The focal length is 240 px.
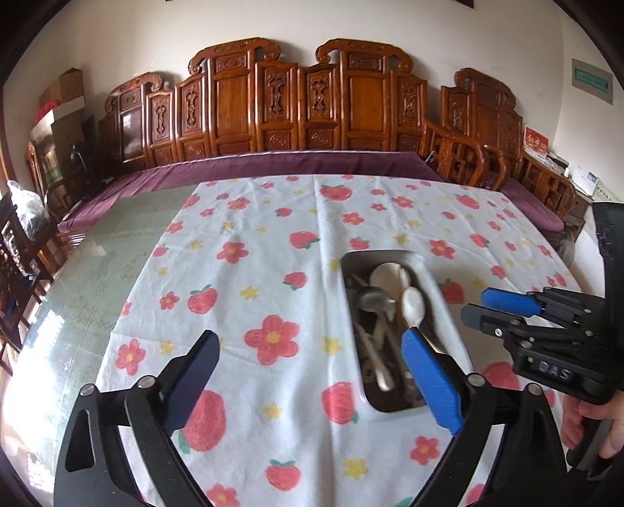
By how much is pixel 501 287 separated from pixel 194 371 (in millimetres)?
469

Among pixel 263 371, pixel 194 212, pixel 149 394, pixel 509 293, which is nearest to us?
pixel 149 394

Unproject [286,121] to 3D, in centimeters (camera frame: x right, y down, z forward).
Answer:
(-13.0, -74.1, 107.8)

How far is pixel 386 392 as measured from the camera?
232 millimetres

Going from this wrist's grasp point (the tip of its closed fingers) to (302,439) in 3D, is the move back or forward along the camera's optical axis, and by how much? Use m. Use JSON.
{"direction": "forward", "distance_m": 0.068}

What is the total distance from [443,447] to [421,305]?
0.181 m

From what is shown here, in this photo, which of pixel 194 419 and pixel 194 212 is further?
pixel 194 212

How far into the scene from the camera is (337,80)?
37.82 inches

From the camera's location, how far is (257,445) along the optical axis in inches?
7.54

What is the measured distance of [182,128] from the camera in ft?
3.478

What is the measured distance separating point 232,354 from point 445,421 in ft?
0.842

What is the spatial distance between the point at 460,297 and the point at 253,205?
0.455 m

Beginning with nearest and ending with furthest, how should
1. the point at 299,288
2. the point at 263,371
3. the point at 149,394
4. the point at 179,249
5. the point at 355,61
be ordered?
the point at 149,394, the point at 263,371, the point at 299,288, the point at 179,249, the point at 355,61

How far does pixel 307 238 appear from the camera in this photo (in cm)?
42.9

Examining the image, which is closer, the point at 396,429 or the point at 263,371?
the point at 396,429

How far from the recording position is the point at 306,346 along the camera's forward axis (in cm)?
27.9

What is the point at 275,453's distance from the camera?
0.186 meters

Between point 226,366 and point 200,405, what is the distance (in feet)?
0.199

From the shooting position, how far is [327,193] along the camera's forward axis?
1.807 ft

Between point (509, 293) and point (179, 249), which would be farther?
point (179, 249)

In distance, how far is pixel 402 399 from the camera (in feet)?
0.733

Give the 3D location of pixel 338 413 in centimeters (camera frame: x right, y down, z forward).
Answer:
(2.9, 15.7, 21.9)

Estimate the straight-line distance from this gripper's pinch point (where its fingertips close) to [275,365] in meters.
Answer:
0.160

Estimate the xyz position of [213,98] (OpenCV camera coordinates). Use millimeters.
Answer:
(-530, -902, 991)

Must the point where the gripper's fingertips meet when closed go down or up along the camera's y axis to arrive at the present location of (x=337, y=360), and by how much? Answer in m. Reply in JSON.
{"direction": "down", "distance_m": 0.077}

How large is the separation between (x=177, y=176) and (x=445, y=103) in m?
1.503

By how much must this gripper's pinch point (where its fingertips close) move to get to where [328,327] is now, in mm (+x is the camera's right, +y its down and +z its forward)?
(21, 45, 168)
